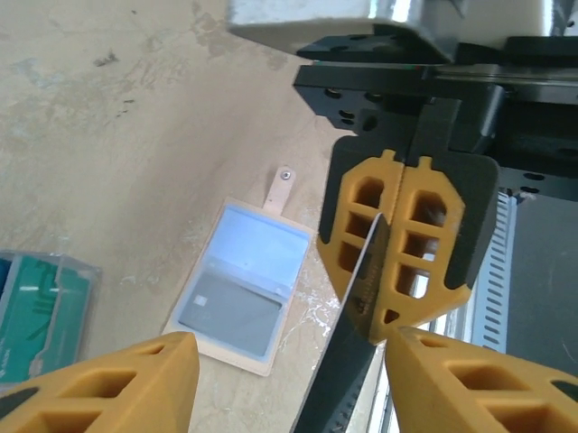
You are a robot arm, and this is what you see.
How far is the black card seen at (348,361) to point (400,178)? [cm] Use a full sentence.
The estimated distance from point (400,178) to the black card seen at (348,361) is 5.9 cm.
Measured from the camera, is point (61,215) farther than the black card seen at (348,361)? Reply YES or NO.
YES
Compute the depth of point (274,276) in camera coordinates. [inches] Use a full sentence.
Point (274,276) has a depth from the camera of 14.2 in.
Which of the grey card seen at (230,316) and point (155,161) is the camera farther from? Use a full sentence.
Seen from the camera, of the grey card seen at (230,316) and point (155,161) the further one is point (155,161).
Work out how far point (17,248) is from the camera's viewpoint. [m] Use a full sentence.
Point (17,248) has a depth from the camera of 0.334 m.
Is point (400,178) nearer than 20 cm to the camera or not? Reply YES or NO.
YES
